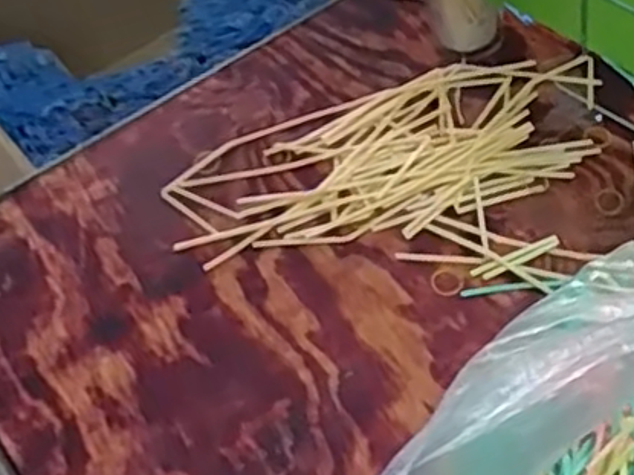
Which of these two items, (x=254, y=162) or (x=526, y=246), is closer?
(x=526, y=246)

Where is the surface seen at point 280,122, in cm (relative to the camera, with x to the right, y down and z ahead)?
(-2.6, -9.4, 75.6)

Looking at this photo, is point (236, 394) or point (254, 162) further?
point (254, 162)

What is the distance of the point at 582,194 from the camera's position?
0.646 meters

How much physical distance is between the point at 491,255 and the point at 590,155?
11.8cm

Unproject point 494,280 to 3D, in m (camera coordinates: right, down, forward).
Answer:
(0.123, 0.031, 0.619)

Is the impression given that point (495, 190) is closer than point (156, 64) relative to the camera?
Yes

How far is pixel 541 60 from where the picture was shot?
2.367 ft

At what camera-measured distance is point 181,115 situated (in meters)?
0.798

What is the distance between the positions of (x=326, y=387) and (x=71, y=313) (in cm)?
19.9

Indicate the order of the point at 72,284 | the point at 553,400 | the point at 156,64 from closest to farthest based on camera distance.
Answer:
the point at 553,400 → the point at 72,284 → the point at 156,64

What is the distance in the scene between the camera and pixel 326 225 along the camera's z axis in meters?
0.680

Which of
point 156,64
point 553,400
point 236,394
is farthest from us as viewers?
point 156,64

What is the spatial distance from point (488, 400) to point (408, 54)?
38.0 centimetres

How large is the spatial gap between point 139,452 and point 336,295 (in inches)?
6.02

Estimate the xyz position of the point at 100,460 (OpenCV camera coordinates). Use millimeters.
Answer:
(-126, 136, 631)

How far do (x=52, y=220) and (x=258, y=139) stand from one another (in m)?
0.164

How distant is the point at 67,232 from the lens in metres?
0.763

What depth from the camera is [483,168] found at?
669 millimetres

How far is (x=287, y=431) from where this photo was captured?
600 mm

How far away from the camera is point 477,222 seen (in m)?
0.659

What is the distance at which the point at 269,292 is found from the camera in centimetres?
66.9

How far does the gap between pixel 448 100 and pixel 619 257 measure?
0.748ft
